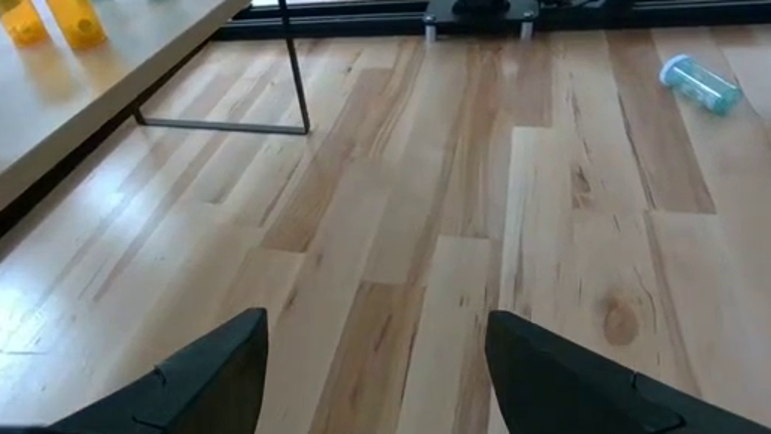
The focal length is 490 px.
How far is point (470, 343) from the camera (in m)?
0.275
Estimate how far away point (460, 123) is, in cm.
43.9
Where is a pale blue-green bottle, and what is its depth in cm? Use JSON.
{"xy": [687, 78], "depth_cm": 40.8}
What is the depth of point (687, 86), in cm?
41.0
